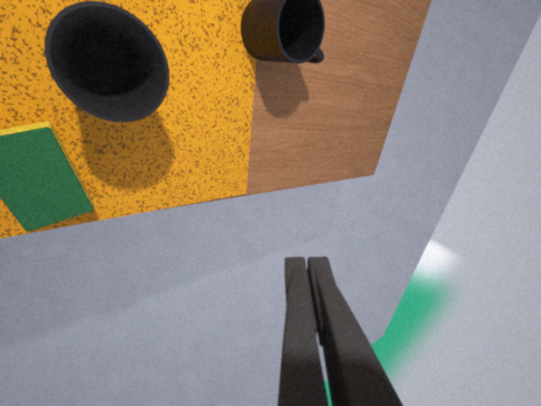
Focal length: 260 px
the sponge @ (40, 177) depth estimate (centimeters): 26
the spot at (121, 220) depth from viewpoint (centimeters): 122
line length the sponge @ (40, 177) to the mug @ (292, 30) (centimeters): 36
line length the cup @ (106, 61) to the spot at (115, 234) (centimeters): 116
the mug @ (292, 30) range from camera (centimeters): 36
